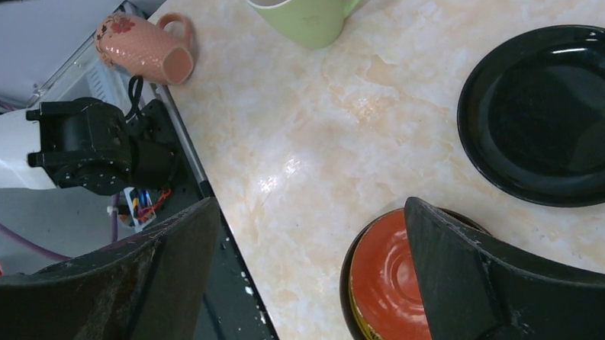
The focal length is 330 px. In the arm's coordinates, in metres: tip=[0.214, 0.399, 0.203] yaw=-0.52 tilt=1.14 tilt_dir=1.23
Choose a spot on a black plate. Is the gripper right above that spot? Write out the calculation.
Black plate: at (550, 107)
Going straight down, the gripper lands at: (383, 222)
Gap right in the picture ≈ 0.144 m
Gap up in the picture ≈ 0.092 m
Picture right, in the arm's axes = (cos(yaw), sin(yaw)) = (cos(-0.52), sin(-0.52)) = (0.868, -0.497)
Picture up, in the arm's axes = (-sin(yaw), cos(yaw)) = (0.497, 0.868)
Move = gap right * picture right + gap up * picture up = 0.144 * (0.868, -0.497) + 0.092 * (0.497, 0.868) = (0.171, 0.008) m
New position = tip + move = (0.214, 0.399) + (0.171, 0.008) = (0.385, 0.407) m
Length of the move = sqrt(0.171^2 + 0.008^2) = 0.171 m
Lined up (within 0.02 m)? 0.171 >= 0.02, so no
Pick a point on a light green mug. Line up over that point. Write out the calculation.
Light green mug: at (299, 2)
Going straight down, the gripper lands at: (383, 222)
Gap right in the picture ≈ -0.049 m
Gap up in the picture ≈ 0.186 m
Picture right, in the arm's axes = (cos(yaw), sin(yaw)) = (cos(-0.52), sin(-0.52)) = (0.868, -0.497)
Picture up, in the arm's axes = (-sin(yaw), cos(yaw)) = (0.497, 0.868)
Move = gap right * picture right + gap up * picture up = -0.049 * (0.868, -0.497) + 0.186 * (0.497, 0.868) = (0.050, 0.186) m
New position = tip + move = (0.214, 0.399) + (0.050, 0.186) = (0.264, 0.585) m
Length of the move = sqrt(0.050^2 + 0.186^2) = 0.193 m
Already lined up (within 0.02 m)? 0.193 >= 0.02, so no
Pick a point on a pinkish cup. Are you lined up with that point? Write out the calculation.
Pinkish cup: at (137, 46)
Going straight down, the gripper lands at: (383, 222)
Gap right in the picture ≈ -0.285 m
Gap up in the picture ≈ 0.217 m
Picture right, in the arm's axes = (cos(yaw), sin(yaw)) = (cos(-0.52), sin(-0.52)) = (0.868, -0.497)
Picture up, in the arm's axes = (-sin(yaw), cos(yaw)) = (0.497, 0.868)
Move = gap right * picture right + gap up * picture up = -0.285 * (0.868, -0.497) + 0.217 * (0.497, 0.868) = (-0.140, 0.330) m
New position = tip + move = (0.214, 0.399) + (-0.140, 0.330) = (0.074, 0.729) m
Length of the move = sqrt((-0.140)^2 + 0.330^2) = 0.358 m
Lined up (within 0.02 m)? 0.358 >= 0.02, so no
